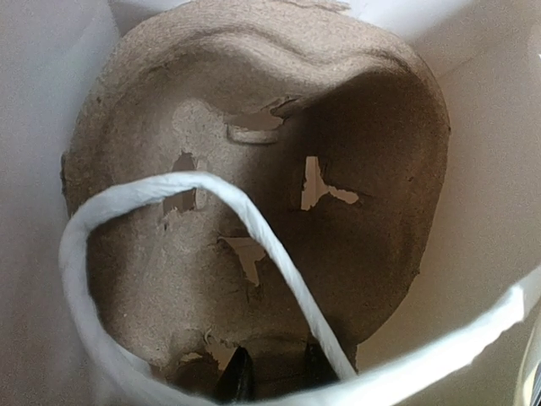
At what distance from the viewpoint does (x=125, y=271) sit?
0.09 m

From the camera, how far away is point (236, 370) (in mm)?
74

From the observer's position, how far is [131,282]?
87mm

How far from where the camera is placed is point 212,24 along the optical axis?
0.07 m

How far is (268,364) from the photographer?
0.269 feet

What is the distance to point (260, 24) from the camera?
0.07m

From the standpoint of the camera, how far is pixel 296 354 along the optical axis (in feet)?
0.27

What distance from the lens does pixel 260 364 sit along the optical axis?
8.2 centimetres

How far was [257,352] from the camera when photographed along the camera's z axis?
8.5 cm
